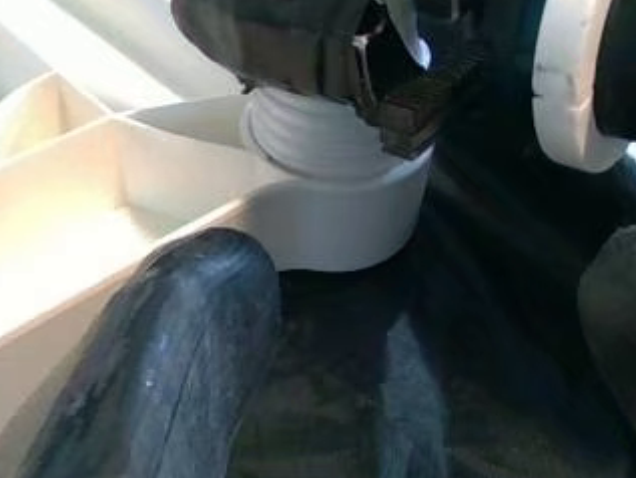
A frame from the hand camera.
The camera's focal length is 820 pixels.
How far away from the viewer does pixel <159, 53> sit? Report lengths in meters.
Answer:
0.25 m
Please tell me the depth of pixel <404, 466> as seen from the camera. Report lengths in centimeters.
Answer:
17 cm
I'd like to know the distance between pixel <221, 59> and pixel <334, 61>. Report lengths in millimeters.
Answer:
31 mm
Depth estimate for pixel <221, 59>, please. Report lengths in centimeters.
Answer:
17 cm
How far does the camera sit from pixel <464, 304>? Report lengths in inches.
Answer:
8 in
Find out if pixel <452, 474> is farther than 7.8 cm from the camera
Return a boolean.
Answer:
true
